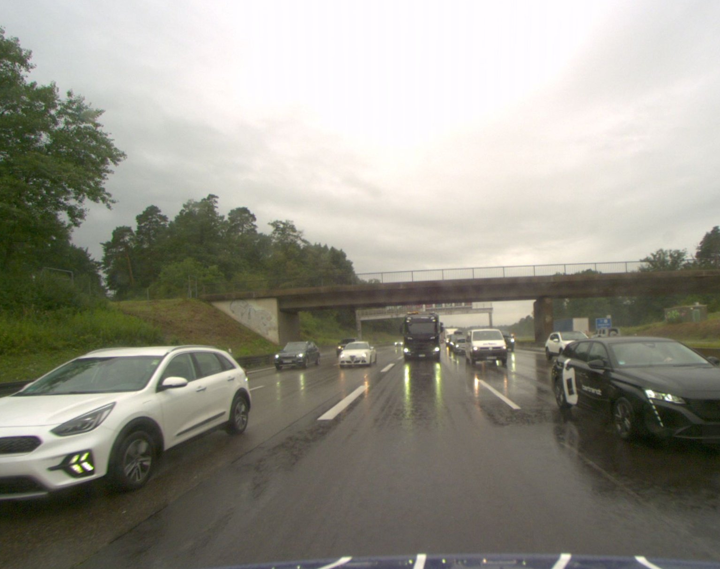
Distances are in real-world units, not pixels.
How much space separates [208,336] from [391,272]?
15376 mm

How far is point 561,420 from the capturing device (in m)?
7.34

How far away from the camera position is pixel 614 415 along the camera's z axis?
5.46m

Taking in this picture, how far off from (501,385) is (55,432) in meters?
19.7

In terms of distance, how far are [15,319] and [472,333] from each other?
20.2 meters

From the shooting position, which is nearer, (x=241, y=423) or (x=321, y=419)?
(x=241, y=423)

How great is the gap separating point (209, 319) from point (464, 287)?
21022mm

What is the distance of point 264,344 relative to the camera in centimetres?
3538

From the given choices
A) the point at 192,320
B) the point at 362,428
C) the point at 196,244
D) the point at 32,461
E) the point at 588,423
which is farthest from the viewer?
the point at 196,244

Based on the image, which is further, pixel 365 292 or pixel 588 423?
pixel 365 292

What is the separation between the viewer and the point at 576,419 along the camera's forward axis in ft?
23.6

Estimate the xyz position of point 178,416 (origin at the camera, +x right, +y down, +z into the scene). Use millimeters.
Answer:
(-2263, 1703, 5670)

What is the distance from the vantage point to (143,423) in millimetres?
5009

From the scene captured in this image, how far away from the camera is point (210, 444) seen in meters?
6.61

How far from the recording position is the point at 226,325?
35.4 metres

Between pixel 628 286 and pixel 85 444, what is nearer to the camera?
pixel 85 444

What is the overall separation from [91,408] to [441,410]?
6302mm

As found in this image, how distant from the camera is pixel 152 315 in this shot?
31426 millimetres

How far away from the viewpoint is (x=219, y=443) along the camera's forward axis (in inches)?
275

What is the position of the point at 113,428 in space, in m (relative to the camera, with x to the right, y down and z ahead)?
(-2.48, 1.50, 4.65)

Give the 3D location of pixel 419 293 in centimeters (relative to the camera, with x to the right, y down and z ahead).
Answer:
(561, 80, 3823)

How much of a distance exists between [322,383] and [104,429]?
39.8 feet

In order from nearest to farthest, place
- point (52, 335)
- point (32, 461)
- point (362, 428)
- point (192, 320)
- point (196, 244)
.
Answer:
point (32, 461), point (362, 428), point (52, 335), point (192, 320), point (196, 244)
